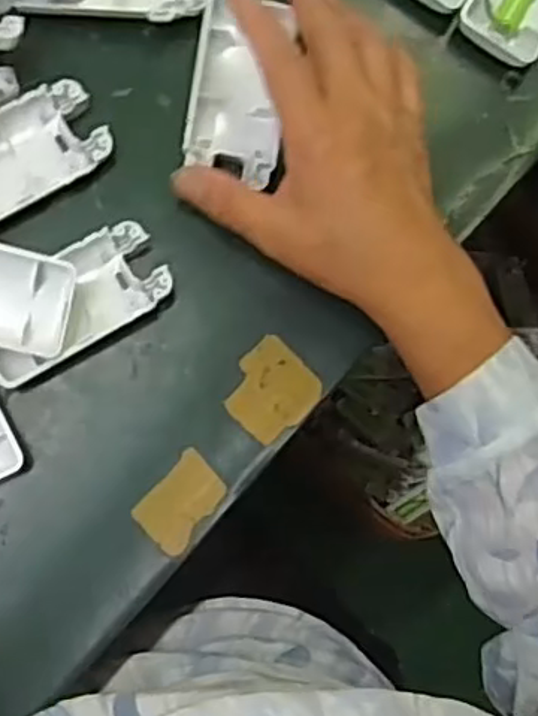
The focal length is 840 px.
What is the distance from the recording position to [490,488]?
0.398 meters

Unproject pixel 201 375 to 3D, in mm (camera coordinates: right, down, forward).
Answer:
(-34, 10, 424)

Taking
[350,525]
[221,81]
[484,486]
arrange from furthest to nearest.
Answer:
[350,525] → [221,81] → [484,486]

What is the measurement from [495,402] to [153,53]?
0.243 m

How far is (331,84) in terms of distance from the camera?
0.410 metres

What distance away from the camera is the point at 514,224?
3.473 feet

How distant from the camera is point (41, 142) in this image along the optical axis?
0.436 m

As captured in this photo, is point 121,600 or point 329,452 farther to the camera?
point 329,452

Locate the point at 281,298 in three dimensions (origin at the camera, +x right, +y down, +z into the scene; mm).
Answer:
(7, -29, 432)

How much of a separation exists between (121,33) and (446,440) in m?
0.257

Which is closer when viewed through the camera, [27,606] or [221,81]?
[27,606]

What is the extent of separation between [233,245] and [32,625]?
0.214 meters

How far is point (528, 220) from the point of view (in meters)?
1.038

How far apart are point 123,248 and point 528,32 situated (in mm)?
238

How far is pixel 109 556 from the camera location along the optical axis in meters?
0.412

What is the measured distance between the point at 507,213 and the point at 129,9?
69.2 cm

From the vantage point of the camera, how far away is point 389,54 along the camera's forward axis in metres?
0.427

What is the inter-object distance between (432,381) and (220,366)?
10.7cm

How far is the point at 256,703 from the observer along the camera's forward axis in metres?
0.335

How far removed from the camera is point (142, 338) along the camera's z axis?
426 mm

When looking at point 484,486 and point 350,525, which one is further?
point 350,525

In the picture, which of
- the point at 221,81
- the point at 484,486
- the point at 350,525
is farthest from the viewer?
the point at 350,525

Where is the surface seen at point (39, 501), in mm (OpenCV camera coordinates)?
(-113, 72, 415)
